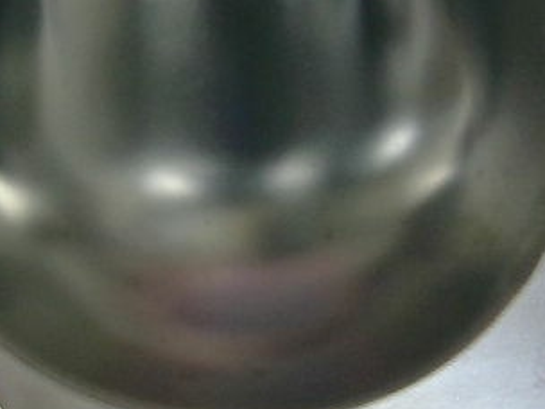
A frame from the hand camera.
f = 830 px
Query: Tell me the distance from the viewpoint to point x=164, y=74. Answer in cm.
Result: Its depth is about 11.4 cm.
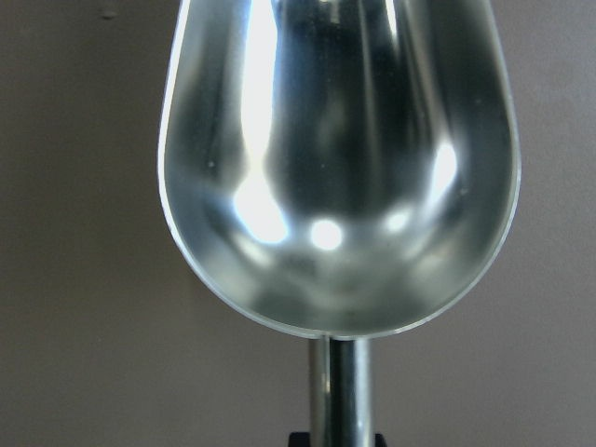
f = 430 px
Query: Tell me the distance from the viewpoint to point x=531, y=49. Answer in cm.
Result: Its depth is about 18.4 cm.
